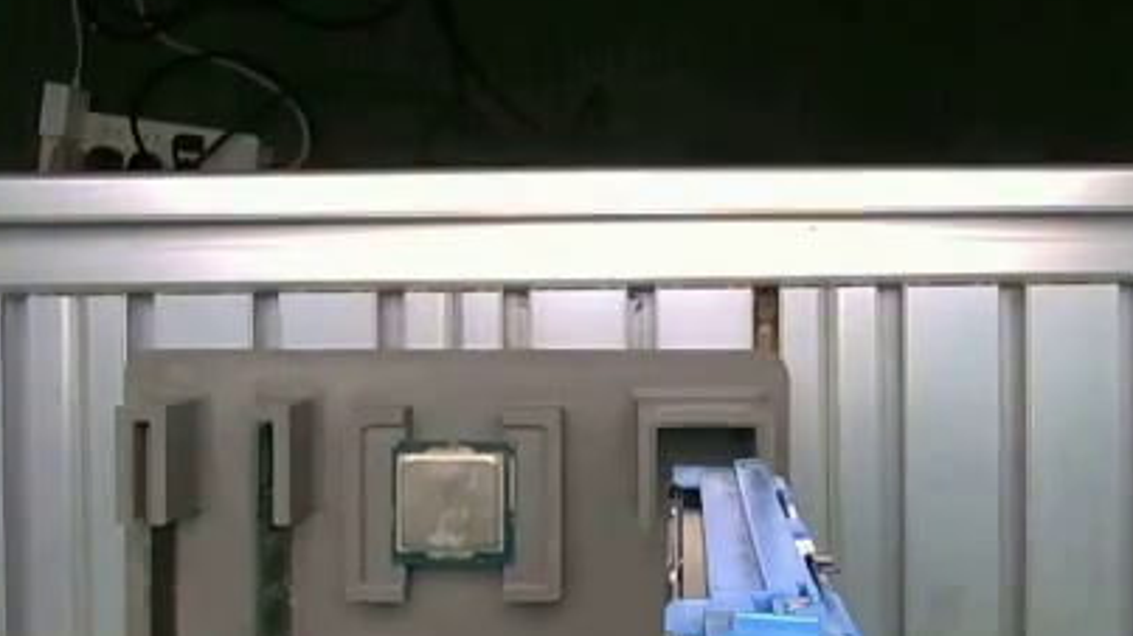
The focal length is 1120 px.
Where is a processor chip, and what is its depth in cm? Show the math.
Location: (454, 510)
Opposite edges: (452, 446), (452, 564)
Apparent size = 564 − 446 = 118 px
Physical size ≈ 3.6 cm
Distance from the camera = focal length × physical size / apparent size = 1120 × 3.6 / 118 = 34.2 cm
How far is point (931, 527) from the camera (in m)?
0.361
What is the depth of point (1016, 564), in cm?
36.2
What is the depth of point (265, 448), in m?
0.325
